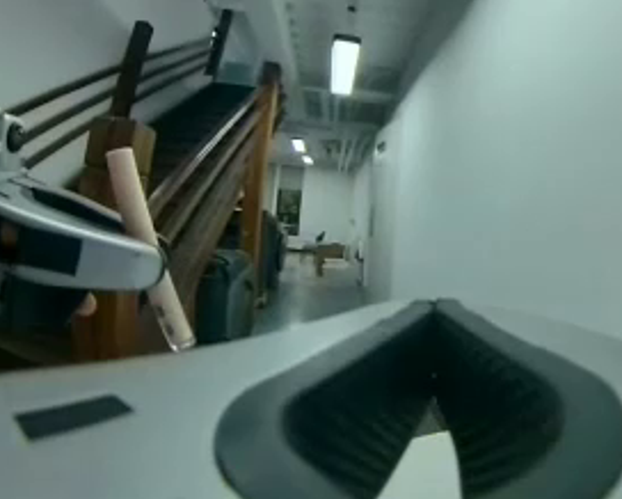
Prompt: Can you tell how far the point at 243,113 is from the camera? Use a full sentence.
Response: From the viewpoint of this photo, the point at 243,113 is 235.1cm away.

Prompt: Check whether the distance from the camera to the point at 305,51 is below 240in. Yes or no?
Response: yes

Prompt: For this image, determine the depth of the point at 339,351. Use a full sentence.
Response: From the lens, the point at 339,351 is about 9.4cm away.

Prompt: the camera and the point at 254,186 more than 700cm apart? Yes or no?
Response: no

